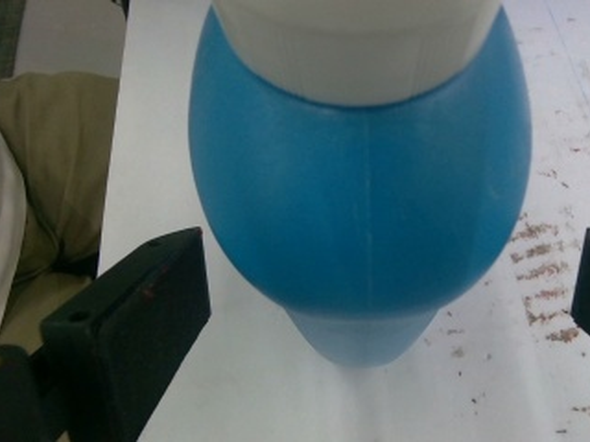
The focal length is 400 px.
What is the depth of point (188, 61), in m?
0.268
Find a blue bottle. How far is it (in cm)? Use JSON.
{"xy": [358, 201], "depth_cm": 4.7}
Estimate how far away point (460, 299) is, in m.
0.208
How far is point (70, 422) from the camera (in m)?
0.061
